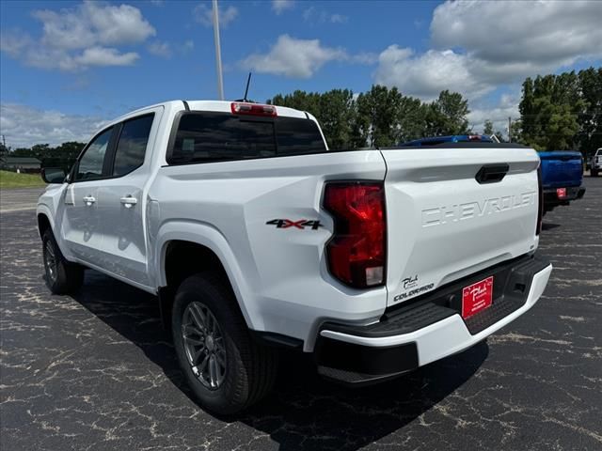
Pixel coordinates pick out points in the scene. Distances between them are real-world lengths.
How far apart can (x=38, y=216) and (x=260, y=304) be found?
450cm

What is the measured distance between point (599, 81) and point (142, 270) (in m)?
69.8

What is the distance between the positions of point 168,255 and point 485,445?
6.96ft

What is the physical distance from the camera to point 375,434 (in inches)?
102

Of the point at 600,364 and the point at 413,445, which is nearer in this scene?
the point at 413,445

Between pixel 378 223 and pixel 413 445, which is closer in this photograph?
pixel 378 223

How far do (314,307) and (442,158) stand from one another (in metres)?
0.92

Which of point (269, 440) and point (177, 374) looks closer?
point (269, 440)

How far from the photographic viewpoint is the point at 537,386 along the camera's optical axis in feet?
9.96

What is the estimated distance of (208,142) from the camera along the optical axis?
3531 mm

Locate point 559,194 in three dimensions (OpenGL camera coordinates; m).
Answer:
(4.46, 0.53, -8.07)

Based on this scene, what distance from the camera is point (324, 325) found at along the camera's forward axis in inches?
79.4

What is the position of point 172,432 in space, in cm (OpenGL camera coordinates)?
(-74, -119, -268)

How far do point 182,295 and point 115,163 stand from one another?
1.71 meters

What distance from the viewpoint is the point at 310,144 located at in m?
4.31

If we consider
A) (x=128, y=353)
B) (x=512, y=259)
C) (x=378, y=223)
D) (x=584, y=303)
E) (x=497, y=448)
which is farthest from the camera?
(x=584, y=303)

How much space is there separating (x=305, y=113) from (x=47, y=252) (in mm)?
3657

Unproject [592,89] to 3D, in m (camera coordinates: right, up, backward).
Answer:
(36.89, 17.22, -59.22)

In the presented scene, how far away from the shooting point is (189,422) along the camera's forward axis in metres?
2.77

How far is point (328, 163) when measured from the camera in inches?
76.5

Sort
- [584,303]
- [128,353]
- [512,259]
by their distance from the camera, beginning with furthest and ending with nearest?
[584,303] > [128,353] > [512,259]

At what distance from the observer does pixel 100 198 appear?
12.9ft

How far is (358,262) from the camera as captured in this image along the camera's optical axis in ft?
6.32
